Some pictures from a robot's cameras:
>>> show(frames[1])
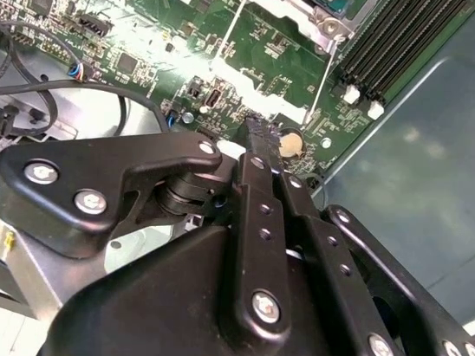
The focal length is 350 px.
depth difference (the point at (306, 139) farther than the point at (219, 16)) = 49 millimetres
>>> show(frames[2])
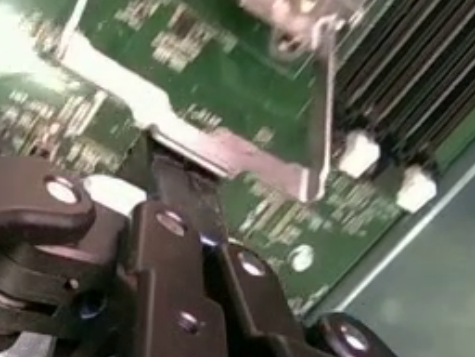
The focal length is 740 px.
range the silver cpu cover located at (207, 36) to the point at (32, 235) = 105 millimetres
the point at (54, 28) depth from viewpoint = 190 millimetres
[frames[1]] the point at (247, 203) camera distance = 93 millimetres
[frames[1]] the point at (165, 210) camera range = 110 millimetres
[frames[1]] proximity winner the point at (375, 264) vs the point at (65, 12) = The point at (375, 264)
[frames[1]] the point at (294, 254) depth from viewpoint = 96 millimetres
